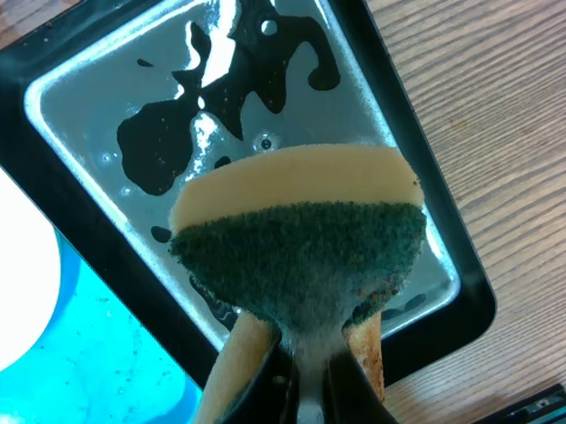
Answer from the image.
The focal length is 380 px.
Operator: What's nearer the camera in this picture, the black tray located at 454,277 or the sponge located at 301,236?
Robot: the sponge
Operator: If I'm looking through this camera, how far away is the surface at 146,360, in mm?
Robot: 275 millimeters
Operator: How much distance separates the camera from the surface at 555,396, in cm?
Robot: 30.6 centimeters
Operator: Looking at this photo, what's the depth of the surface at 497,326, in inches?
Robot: 11.3 inches
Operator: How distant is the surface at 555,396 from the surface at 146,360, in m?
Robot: 0.332 meters
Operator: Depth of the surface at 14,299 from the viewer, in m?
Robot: 0.249 meters
